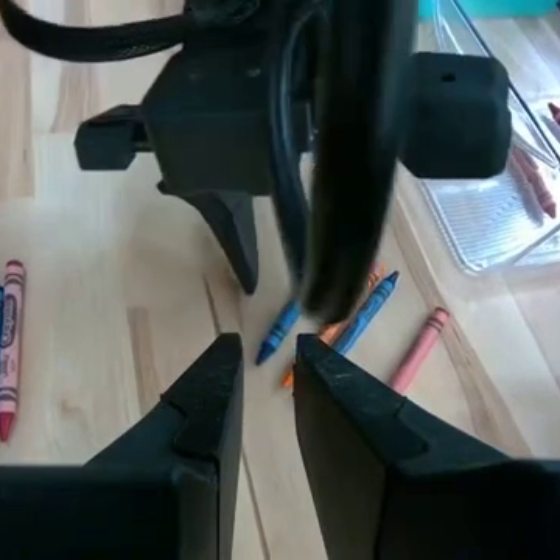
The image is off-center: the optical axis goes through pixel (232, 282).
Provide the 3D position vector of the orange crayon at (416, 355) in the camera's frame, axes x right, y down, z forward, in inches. (3.9, 1.6, 10.5)
